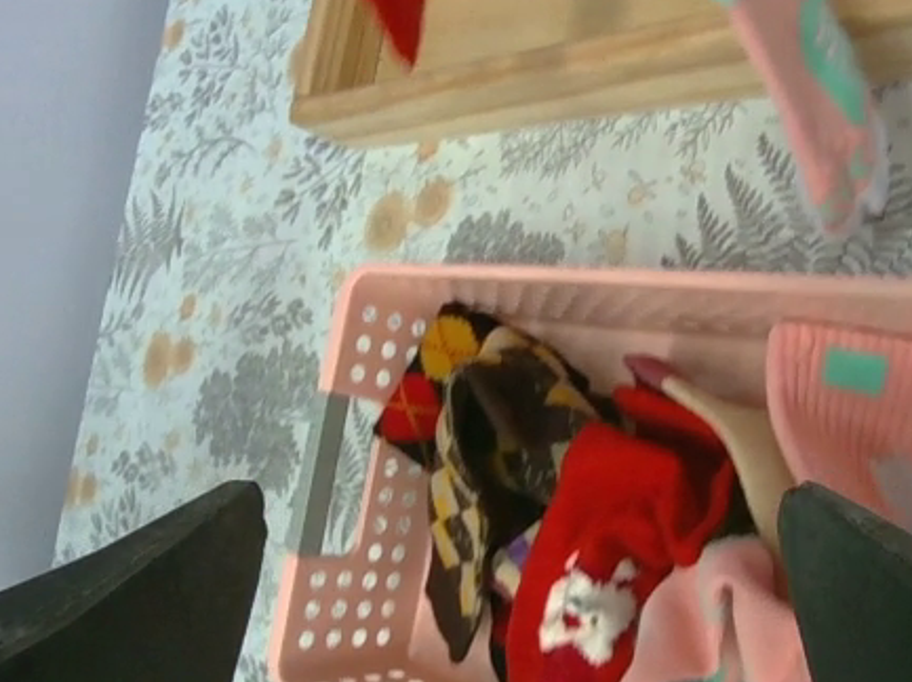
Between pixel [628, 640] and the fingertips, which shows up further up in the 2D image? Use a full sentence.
The fingertips are further up in the 2D image.

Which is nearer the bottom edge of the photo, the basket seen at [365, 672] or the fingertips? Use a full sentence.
The basket seen at [365, 672] is nearer the bottom of the photo than the fingertips.

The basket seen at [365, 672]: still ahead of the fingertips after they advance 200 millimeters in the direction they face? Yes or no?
No.

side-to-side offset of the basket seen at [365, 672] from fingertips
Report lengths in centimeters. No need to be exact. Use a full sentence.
In the left-right direction, the basket seen at [365, 672] is displaced from the claw by 8 centimeters left.

